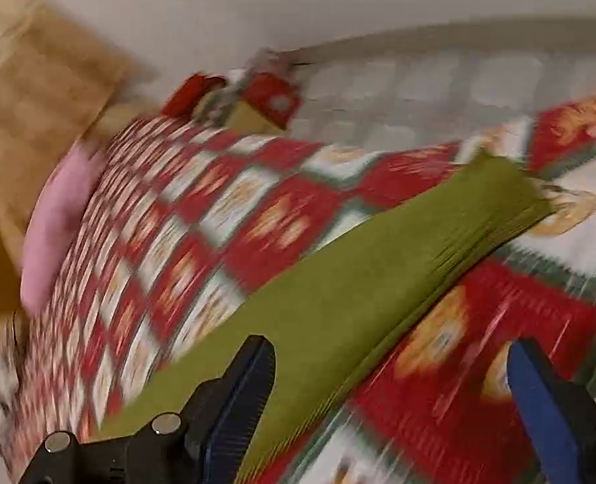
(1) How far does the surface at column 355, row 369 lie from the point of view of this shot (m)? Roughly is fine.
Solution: 0.20 m
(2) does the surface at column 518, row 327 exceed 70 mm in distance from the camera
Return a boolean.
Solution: True
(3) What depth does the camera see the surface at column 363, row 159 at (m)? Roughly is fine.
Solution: 0.30 m
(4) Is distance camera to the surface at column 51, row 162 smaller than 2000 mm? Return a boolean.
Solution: True
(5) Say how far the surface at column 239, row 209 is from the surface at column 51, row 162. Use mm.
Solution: 1435 mm
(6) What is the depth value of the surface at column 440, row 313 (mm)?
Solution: 177 mm
